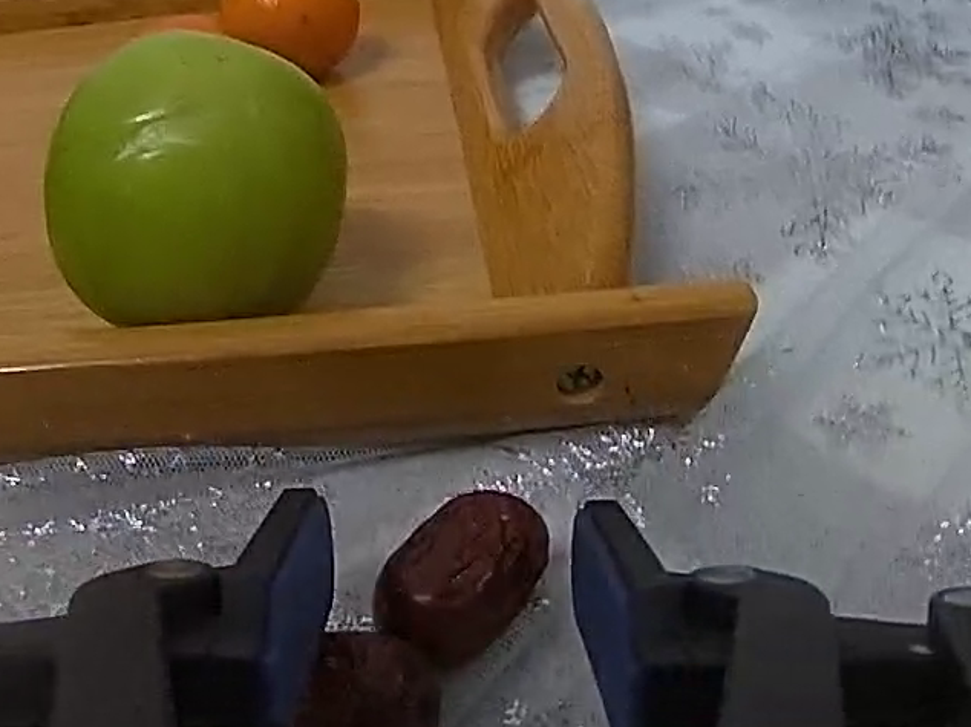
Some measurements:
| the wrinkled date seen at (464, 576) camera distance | 6.0 inches |
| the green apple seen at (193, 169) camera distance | 7.6 inches |
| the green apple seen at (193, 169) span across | 2.2 inches |
